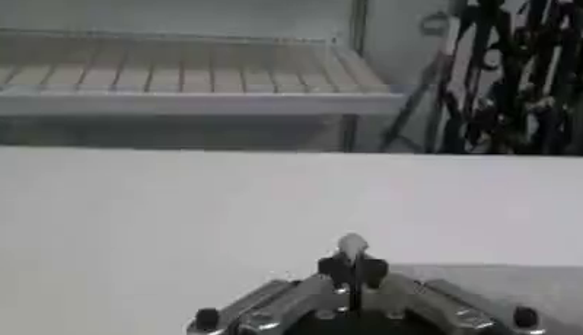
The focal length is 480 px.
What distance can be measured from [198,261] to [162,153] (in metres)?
0.186

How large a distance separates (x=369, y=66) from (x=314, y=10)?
208 mm

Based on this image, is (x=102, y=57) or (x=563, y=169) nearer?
(x=563, y=169)

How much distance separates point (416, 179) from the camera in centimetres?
51.1

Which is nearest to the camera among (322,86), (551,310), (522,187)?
(551,310)

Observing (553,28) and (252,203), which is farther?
(553,28)

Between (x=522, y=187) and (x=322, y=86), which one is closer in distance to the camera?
(x=522, y=187)

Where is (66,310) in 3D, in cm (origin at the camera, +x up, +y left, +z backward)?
(-9.4, 14.8, -33.0)

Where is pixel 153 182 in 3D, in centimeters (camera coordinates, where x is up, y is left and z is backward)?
(-1.4, 13.2, -47.5)

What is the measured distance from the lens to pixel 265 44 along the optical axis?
117.6 cm

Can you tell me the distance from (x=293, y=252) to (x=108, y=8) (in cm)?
94.1

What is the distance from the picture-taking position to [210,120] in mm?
1181

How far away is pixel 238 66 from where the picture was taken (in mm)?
1027

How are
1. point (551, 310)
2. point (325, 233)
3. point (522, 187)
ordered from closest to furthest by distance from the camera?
point (551, 310) < point (325, 233) < point (522, 187)

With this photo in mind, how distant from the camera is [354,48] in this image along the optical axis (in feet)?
3.975

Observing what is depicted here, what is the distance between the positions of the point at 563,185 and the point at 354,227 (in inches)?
10.51

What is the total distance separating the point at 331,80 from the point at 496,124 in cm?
38.9

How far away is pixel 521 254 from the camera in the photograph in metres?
0.409

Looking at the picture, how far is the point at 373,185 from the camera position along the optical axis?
19.54 inches

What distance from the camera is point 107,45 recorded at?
3.537 feet

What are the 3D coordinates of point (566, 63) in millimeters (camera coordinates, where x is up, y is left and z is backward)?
(255, -673, -1122)

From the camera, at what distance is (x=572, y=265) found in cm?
39.3

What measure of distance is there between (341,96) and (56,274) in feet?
2.088
